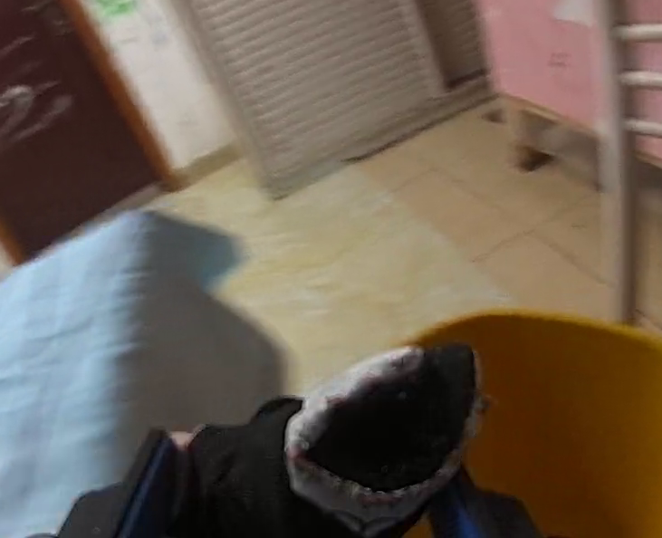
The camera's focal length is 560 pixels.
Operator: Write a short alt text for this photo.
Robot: Gripper with dark fabric in a tiled room
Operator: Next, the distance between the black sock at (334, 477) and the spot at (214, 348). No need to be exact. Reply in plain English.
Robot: It comes to 24 cm.
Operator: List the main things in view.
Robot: A black and whitish fabric item, a yellow container, a light blue cloth-like surface, a dark door, a slatted panel, a pink panel and a tiled floor are in view.
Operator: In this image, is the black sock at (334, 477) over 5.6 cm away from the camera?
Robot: yes
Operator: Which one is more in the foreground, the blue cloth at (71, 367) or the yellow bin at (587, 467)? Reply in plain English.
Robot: the blue cloth
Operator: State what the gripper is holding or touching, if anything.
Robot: The gripper appears to be holding a black fabric item with a whitish edge.
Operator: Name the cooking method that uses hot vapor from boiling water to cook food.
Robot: Steaming
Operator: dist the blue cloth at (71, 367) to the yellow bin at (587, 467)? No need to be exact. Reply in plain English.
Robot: My estimate is 34 cm.
